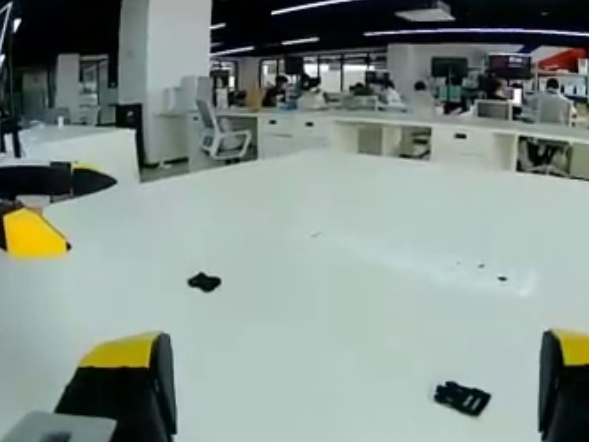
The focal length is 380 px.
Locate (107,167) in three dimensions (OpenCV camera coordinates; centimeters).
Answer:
(-112.8, -28.1, 201.3)

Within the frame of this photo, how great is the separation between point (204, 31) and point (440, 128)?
398.9 centimetres

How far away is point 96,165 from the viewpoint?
196.6 centimetres

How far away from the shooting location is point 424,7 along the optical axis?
4420mm

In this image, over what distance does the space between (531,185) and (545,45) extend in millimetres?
5036

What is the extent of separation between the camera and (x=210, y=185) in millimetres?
751

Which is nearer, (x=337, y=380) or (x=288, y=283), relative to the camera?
(x=337, y=380)

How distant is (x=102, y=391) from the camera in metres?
0.078

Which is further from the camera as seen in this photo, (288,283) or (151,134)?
(151,134)

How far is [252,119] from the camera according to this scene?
3.529 metres

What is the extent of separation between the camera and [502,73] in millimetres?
4175

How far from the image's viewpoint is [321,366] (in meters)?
0.242

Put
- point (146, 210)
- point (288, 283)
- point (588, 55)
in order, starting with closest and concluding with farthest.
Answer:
point (288, 283), point (146, 210), point (588, 55)

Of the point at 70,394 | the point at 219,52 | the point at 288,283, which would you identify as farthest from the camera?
the point at 219,52

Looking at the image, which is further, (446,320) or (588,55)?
(588,55)

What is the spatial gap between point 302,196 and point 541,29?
17.570 ft

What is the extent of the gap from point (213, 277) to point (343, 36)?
17.194 ft

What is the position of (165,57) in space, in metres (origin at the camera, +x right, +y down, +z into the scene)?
(-1.811, -2.117, 4.480)

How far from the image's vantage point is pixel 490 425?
0.554 feet

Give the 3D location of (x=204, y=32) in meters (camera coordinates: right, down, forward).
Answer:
(-1.380, -2.633, 4.772)

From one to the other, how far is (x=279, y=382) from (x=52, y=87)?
20.844 feet

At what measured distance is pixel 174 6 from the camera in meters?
4.361

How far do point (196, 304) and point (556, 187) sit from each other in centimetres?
72.7
